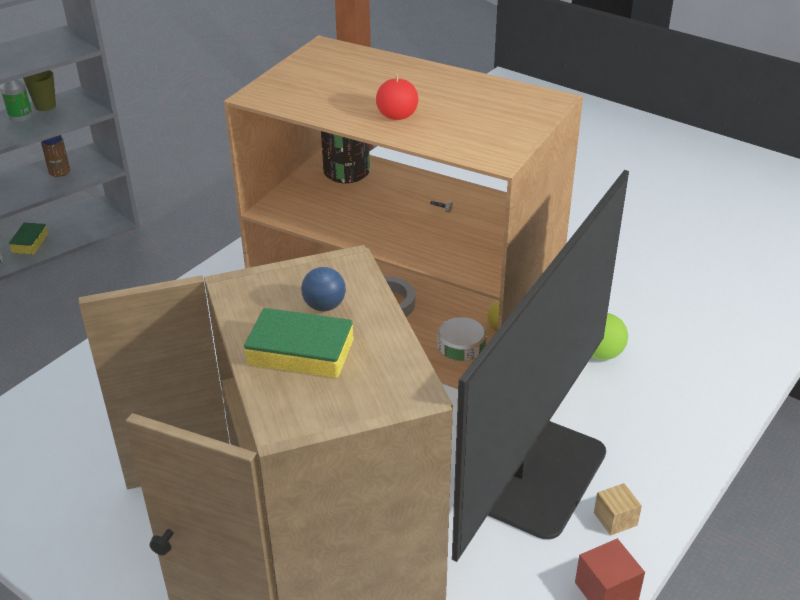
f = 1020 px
Camera distance of the block @ <617, 509> (meters)? Digits only.

1.46

Order the sponge @ <299, 342> and the spot at <103, 69> by distance to the camera: which is closest?

sponge @ <299, 342>

Out of the spot at <384, 587> and the spot at <541, 470>, which is closer in?

spot at <384, 587>

What distance is the monitor @ <533, 391> from the camera at (meters)? Digits only.

1.41

Depth estimate for the spot at <96, 485>, please. I need it in meters. Digits only.

1.56

Depth reading at the cube @ <609, 573> (meters)? Digits only.

1.35

